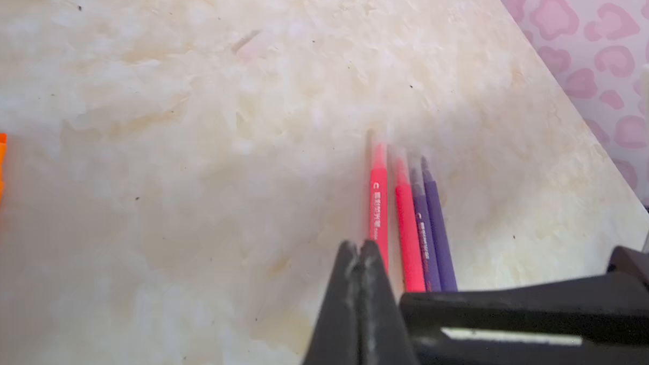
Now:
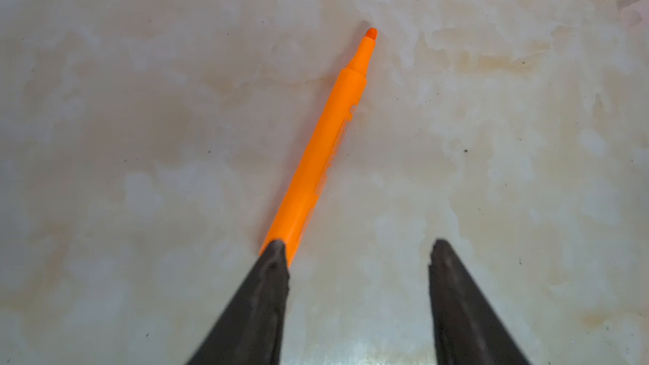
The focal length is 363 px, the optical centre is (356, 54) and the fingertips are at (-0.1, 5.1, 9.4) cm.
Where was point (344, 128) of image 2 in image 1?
out of view
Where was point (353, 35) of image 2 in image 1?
out of view
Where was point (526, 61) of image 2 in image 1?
[174, 110]
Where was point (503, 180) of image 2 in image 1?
[178, 205]
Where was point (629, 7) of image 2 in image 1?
[240, 50]
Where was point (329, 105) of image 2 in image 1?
out of view
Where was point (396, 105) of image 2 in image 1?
[50, 192]
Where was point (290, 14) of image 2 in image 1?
out of view
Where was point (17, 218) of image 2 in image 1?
out of view
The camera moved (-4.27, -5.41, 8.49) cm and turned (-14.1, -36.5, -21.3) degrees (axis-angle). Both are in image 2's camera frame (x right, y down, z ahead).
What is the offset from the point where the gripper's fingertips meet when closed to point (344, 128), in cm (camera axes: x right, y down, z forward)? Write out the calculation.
In image 1: out of view, so can't triangulate
Estimated depth ≈ 18.8 cm
Right of the camera ≈ -0.6 cm
Down from the camera ≈ 3.6 cm
Offset = (right, down, depth) - fingertips = (-0.6, 3.6, 18.8) - (-0.1, 5.1, 9.4) = (-0.5, -1.5, 9.4) cm
Would closing now pinch that exact spot? no
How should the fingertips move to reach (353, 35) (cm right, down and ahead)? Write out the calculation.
In image 1: out of view, so can't triangulate
Estimated depth ≈ 20.3 cm
Right of the camera = (x - centre x) · depth / focal length = (353 - 356) · 20.3 / 363 = -0.2 cm
Down from the camera = (y - centre y) · depth / focal length = (35 - 54) · 20.3 / 363 = -1.1 cm
Offset = (right, down, depth) - fingertips = (-0.2, -1.1, 20.3) - (-0.1, 5.1, 9.4) = (-0.1, -6.2, 10.9) cm
Would closing now pinch that exact spot? no
